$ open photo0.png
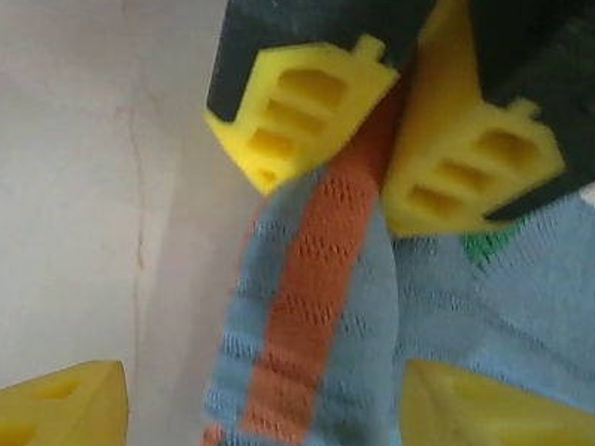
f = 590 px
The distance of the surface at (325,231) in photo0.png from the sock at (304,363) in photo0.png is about 2.2 centimeters.
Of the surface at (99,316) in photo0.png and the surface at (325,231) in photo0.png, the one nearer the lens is the surface at (325,231) in photo0.png.
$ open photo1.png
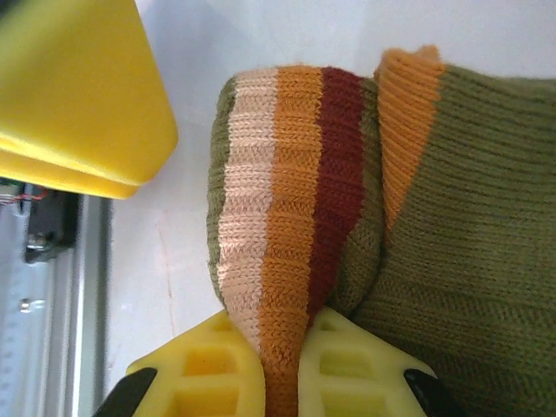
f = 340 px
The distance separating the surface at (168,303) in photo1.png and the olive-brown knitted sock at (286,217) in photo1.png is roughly 10.0 centimeters.
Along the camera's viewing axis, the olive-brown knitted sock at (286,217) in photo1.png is 7.2 centimeters out.
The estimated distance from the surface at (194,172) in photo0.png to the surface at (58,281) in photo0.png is 4.0 centimeters.
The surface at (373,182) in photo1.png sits 8.0 centimeters from the camera.
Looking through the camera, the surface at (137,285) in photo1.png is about 16.8 centimeters away.
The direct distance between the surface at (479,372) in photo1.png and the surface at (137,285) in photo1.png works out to 14.7 centimeters.
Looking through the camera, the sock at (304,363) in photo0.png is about 9.8 centimeters away.
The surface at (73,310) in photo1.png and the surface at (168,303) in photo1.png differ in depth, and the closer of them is the surface at (168,303) in photo1.png.
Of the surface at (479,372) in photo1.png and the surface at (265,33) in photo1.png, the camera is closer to the surface at (479,372) in photo1.png.
